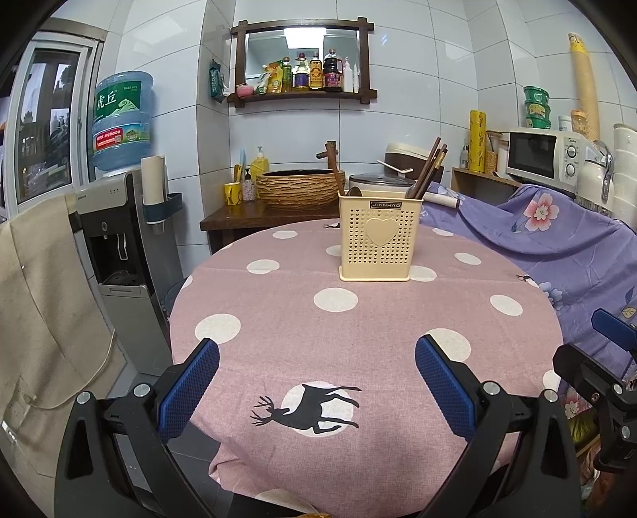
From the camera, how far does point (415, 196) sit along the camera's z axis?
386 millimetres

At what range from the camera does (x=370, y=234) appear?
1.320 feet

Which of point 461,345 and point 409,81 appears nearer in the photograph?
point 461,345

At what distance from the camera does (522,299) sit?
0.356 meters

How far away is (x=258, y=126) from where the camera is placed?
1122 mm

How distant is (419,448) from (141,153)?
1.099 meters

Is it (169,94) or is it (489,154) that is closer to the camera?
(169,94)

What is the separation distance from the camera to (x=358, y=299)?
0.392 meters

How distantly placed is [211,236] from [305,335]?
81.4 centimetres

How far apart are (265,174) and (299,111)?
0.426 metres

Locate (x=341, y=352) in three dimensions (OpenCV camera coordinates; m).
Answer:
(0.029, 0.104, 0.288)

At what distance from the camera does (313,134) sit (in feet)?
3.792

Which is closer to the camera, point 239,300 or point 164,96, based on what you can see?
point 239,300

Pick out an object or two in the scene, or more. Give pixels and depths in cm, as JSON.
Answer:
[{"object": "round table", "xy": [398, 318], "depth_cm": 34.2}, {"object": "raised heart", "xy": [380, 235], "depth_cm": 40.1}]

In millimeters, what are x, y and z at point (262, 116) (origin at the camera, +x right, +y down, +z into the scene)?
(-295, -804, 1099)

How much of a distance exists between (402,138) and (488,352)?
125.8 centimetres

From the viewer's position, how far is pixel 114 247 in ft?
2.259

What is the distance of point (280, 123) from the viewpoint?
3.681 ft
